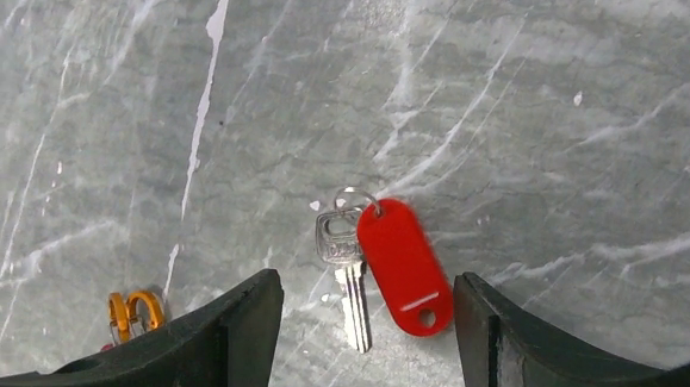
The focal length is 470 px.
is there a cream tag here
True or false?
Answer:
False.
